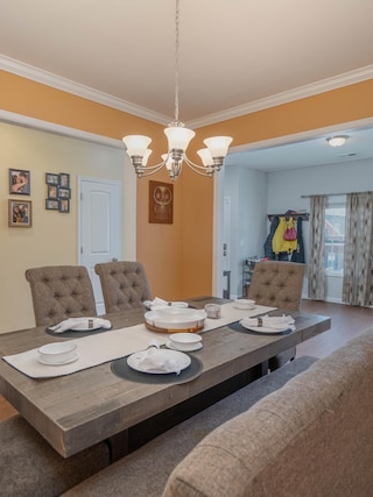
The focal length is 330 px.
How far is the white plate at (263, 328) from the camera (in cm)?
176.1
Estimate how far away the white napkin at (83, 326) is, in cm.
183.7
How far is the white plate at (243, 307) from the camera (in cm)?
229.1
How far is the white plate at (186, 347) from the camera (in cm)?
149.4
